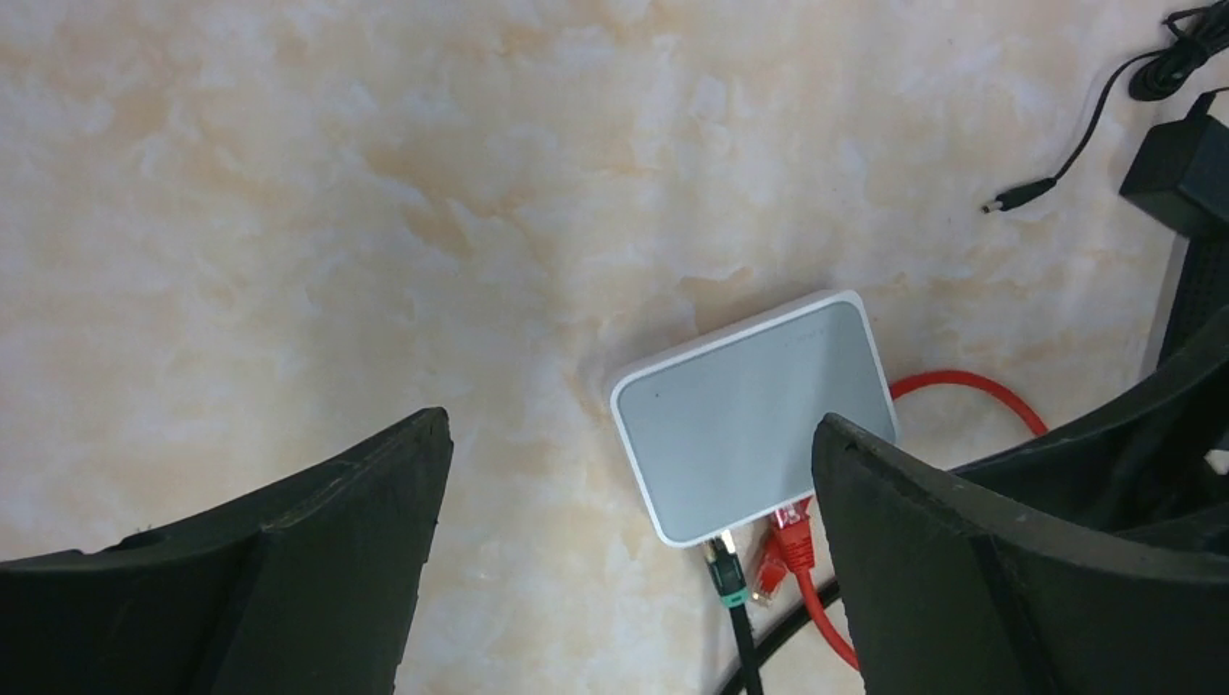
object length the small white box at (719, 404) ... 10.3 cm
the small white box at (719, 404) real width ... 7.2 cm
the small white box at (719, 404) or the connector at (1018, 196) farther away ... the connector
